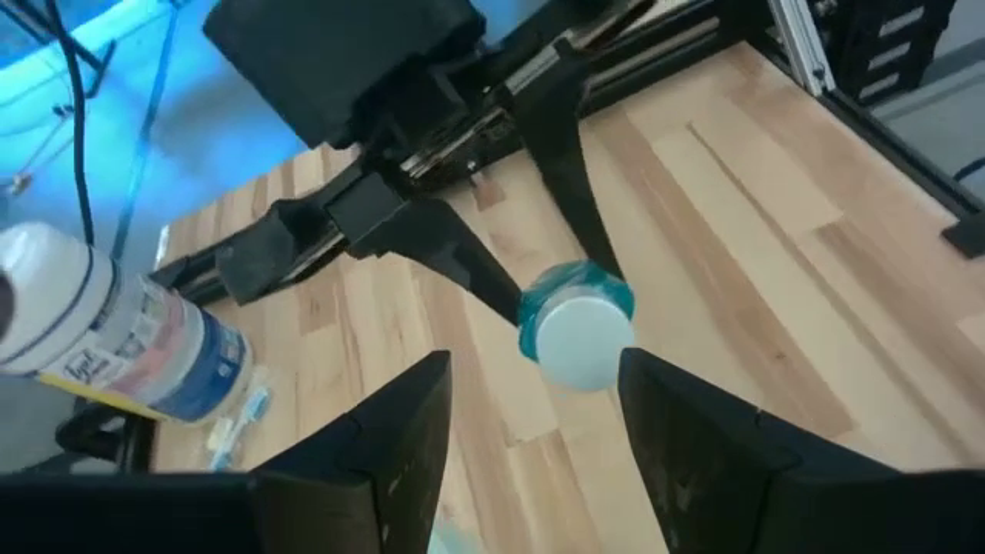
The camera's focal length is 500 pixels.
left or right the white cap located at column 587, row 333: right
